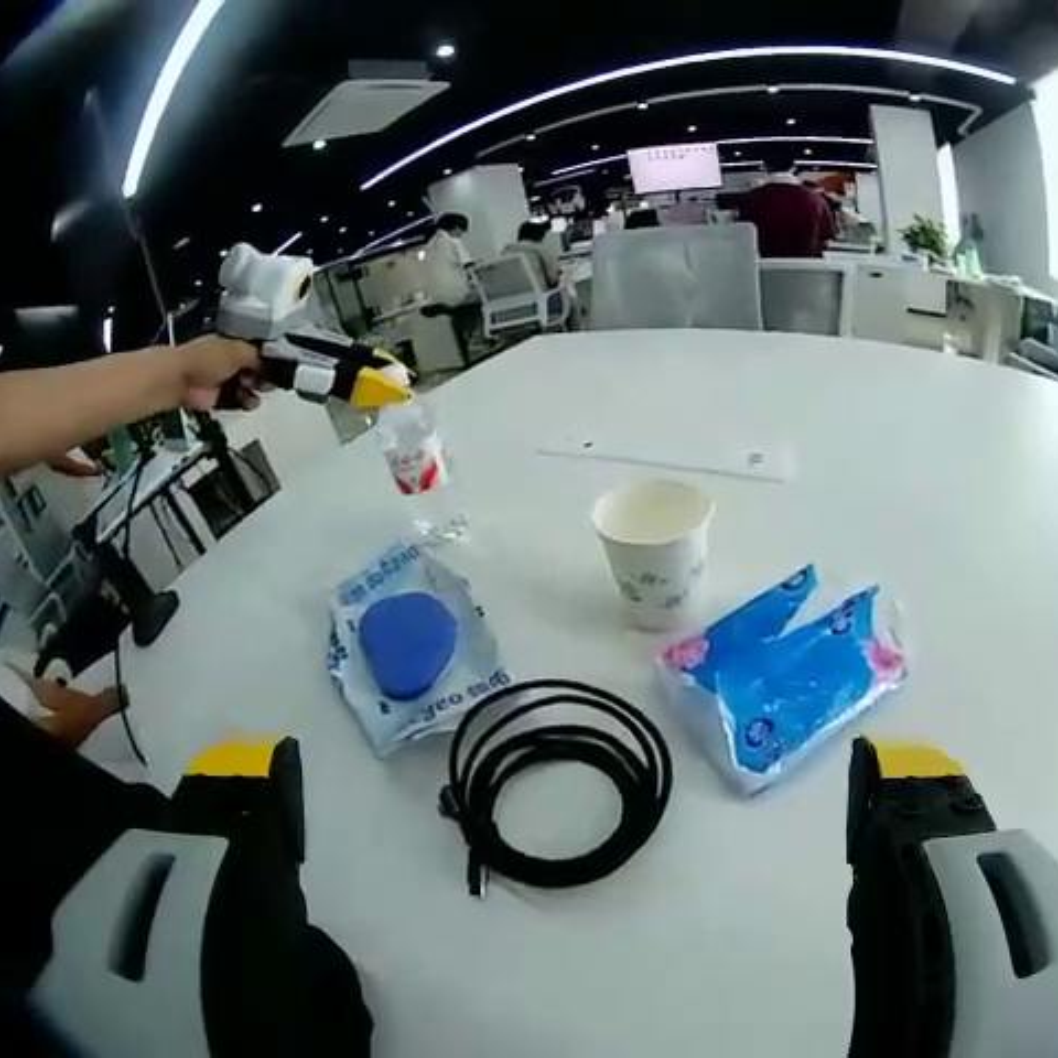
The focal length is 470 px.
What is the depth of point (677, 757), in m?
0.24
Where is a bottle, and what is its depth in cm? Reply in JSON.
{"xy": [408, 435], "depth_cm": 38.1}
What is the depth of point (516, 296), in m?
3.05
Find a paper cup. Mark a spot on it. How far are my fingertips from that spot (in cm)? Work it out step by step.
Where the fingertips would meet: pixel (602, 728), depth ≈ 12.8 cm
Paper cup: pixel (649, 523), depth ≈ 29.5 cm
Forward = object depth - fingertip depth = 29.5 - 12.8 = 16.7 cm
Right of the fingertips ≈ 4.3 cm
Down from the fingertips ≈ -6.4 cm
Straight-line distance = √(forward² + right² + down²) = √(16.7² + 4.3² + (-6.4)²) = 18.4 cm
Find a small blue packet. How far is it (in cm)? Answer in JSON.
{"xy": [761, 693], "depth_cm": 22.5}
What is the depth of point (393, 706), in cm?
29.8
